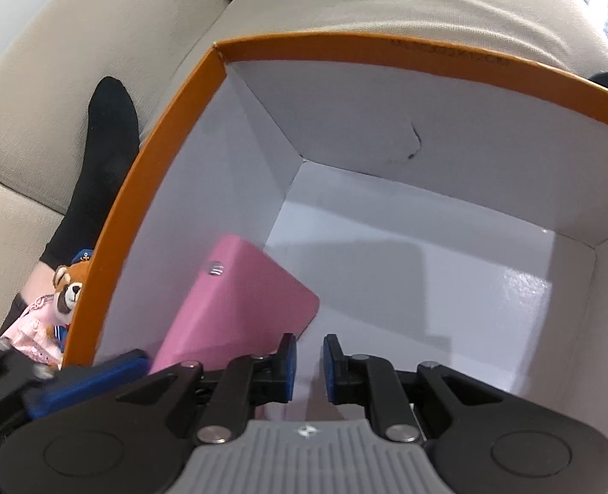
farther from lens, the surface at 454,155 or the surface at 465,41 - the surface at 465,41
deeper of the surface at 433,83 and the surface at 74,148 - the surface at 74,148
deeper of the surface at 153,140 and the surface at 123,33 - the surface at 123,33
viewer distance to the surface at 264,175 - 19.0 cm
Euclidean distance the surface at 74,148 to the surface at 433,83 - 44.8 cm
